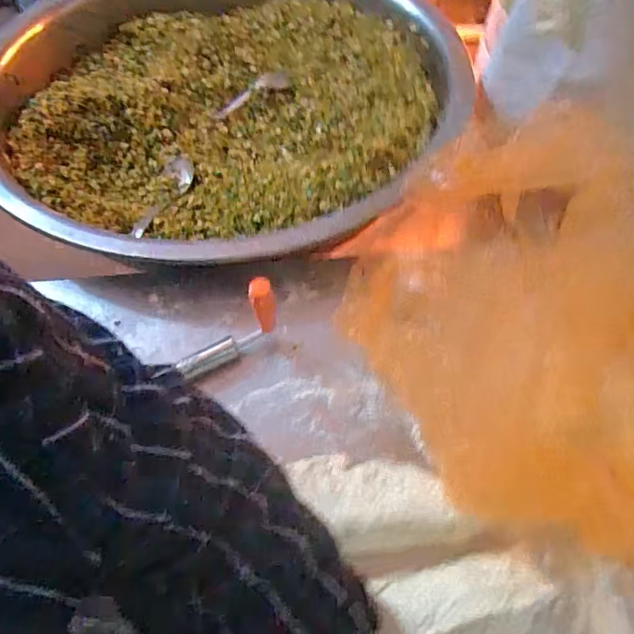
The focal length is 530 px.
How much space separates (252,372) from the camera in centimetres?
56.9

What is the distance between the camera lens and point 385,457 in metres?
0.531

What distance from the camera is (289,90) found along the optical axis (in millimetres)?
849

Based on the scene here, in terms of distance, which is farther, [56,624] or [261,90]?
[261,90]

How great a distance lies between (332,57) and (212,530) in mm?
800

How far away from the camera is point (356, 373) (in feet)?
1.858

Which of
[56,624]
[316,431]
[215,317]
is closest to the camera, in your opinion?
[56,624]

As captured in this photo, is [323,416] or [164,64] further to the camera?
[164,64]

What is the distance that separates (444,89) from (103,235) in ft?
1.723

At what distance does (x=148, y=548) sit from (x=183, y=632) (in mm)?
61

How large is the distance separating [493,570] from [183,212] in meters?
0.566

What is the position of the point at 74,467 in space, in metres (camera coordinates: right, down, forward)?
(-0.101, 0.062, 0.223)

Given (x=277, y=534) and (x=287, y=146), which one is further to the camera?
(x=287, y=146)

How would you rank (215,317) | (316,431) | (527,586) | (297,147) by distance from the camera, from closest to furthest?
(527,586), (316,431), (215,317), (297,147)

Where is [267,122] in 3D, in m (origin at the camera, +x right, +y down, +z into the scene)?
(-0.082, -0.320, 0.843)

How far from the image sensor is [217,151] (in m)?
0.818

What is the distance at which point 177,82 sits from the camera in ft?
2.759

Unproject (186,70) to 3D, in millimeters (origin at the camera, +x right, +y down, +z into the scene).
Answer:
(-223, -418, 862)

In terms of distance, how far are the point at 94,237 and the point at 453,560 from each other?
1.561ft

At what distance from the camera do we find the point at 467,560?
1.521 ft

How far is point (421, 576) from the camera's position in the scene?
1.486 feet

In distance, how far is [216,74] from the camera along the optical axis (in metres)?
0.863

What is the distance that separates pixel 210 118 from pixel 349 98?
23.0 cm
